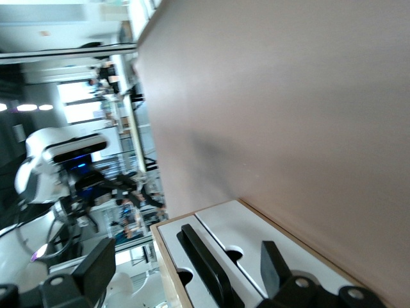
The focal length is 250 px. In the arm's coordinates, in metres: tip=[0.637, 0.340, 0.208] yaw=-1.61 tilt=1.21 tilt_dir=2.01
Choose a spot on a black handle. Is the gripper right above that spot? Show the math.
Black handle: pixel (205, 269)
Where the gripper would land: (391, 170)
Error right in the image ≈ -0.080 m
Error up in the image ≈ -0.169 m
Image right, in the arm's axes = (cos(yaw), sin(yaw)) = (cos(-1.61), sin(-1.61)) = (-0.039, -0.999)
Image up, in the arm's axes = (-sin(yaw), cos(yaw)) = (0.999, -0.039)
Move = error right × image right + error up × image up = -0.080 × (-0.039, -0.999) + (-0.169) × (0.999, -0.039) = (-0.166, 0.087) m
New position = tip + move = (0.637, 0.340) + (-0.166, 0.087) = (0.471, 0.427) m
Distance to move = √((-0.166)² + 0.087²) = 0.187 m
Lined up (within 0.02 m)? 0.187 ≥ 0.02, so no
